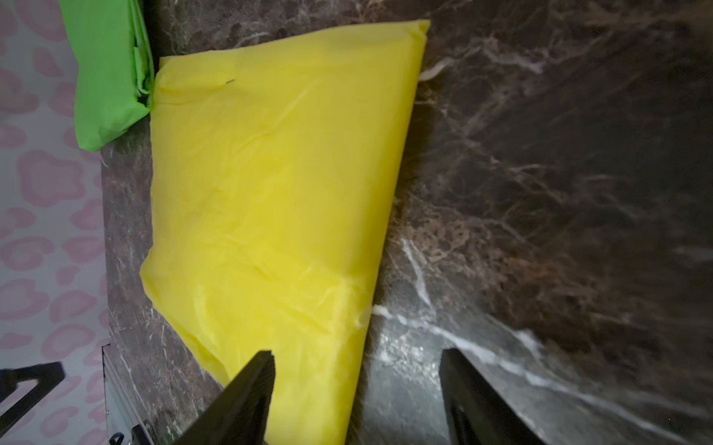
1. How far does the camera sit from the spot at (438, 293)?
It's about 12.2 cm away.
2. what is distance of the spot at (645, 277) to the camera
I'd estimate 8.2 cm.
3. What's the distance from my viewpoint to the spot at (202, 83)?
It's about 19.7 cm away.
